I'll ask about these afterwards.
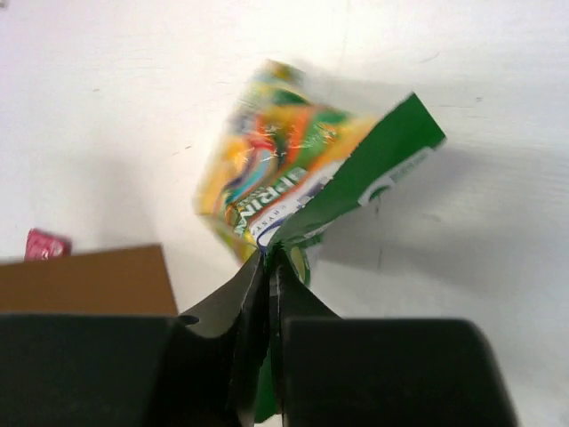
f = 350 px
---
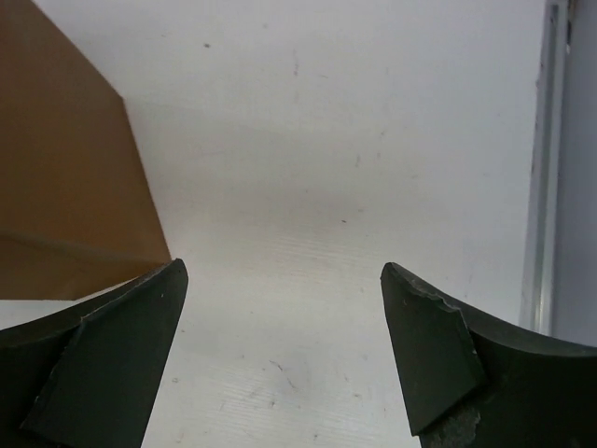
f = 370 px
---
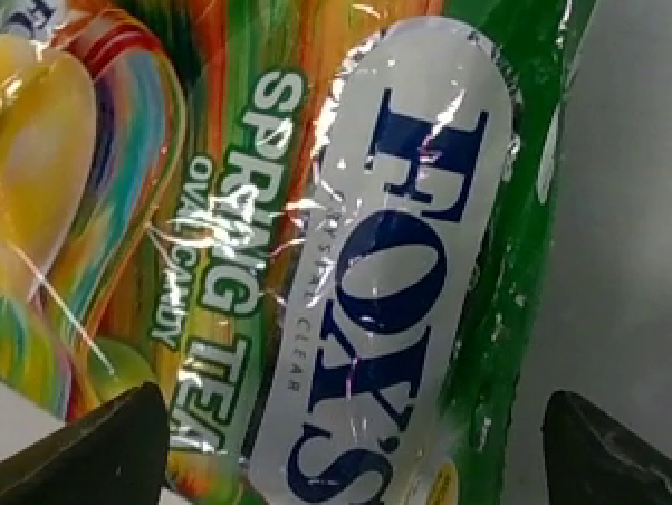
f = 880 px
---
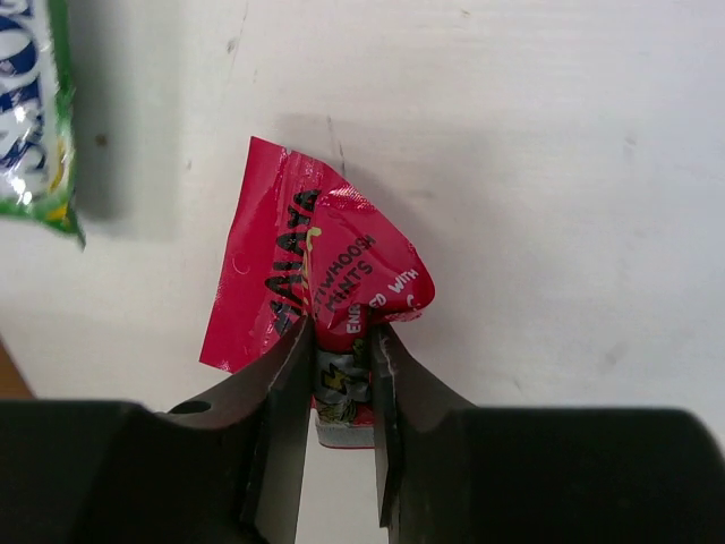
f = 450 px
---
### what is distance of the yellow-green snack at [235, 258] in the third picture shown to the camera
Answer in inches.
Its depth is about 6.1 inches.

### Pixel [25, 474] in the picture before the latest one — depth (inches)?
The camera is 4.0 inches from pixel [25, 474] in the picture before the latest one.

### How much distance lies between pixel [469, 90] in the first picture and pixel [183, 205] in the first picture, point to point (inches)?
~9.1 inches

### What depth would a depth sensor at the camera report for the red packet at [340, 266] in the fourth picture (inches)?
About 5.2 inches.

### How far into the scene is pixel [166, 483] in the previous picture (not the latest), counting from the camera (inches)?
About 6.7 inches.

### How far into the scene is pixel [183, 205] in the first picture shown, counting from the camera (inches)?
It's roughly 12.0 inches from the lens.

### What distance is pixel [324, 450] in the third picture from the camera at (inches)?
Roughly 6.1 inches from the viewpoint.

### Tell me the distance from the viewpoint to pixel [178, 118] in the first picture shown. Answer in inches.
Maybe 12.0 inches.

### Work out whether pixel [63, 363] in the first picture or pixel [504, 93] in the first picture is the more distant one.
My answer is pixel [504, 93] in the first picture.

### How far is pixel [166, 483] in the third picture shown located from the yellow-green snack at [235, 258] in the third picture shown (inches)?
About 2.0 inches apart.

